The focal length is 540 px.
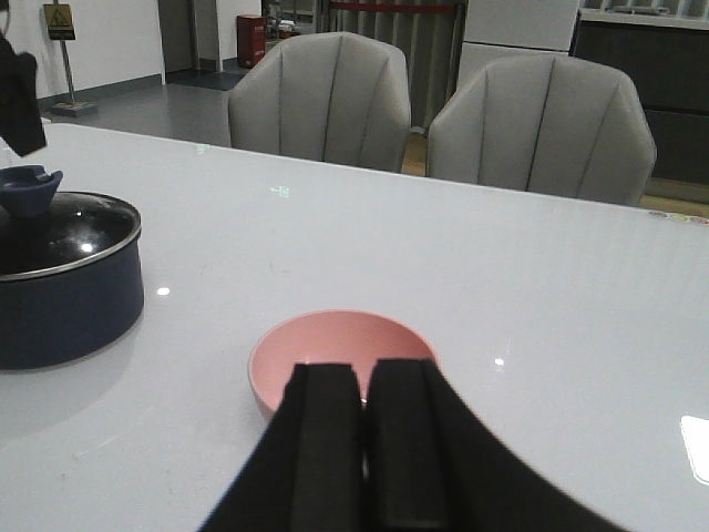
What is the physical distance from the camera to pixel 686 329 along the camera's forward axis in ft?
1.839

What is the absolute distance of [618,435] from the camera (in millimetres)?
421

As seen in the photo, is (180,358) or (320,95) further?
(320,95)

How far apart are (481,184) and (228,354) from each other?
3.192 ft

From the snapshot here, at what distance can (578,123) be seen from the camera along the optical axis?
1.224 meters

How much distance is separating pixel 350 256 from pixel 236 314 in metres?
0.177

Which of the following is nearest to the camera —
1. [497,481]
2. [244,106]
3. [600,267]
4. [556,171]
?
[497,481]

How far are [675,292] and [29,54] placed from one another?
2.186 ft

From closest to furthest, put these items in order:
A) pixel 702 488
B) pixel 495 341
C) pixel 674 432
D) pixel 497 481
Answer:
pixel 497 481
pixel 702 488
pixel 674 432
pixel 495 341

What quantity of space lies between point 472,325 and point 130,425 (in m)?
0.321

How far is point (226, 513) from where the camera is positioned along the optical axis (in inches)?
2.76

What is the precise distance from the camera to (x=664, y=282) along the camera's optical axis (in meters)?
0.649

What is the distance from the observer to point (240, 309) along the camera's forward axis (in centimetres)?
54.5

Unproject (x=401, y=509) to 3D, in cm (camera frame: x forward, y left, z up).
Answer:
(7.2, -0.7, -3.4)

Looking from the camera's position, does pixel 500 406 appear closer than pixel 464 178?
Yes

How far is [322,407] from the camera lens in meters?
0.093

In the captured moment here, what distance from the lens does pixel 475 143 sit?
128.2 cm

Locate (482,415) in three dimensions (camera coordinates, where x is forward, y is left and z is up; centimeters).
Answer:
(43.2, -10.3, -12.8)

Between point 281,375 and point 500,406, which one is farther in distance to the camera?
point 500,406

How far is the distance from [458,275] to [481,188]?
1.038ft

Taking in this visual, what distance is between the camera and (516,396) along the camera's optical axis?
0.454 meters

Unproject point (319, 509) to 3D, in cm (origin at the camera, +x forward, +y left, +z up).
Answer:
(7.1, 0.4, -3.3)

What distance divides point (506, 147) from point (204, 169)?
2.385ft
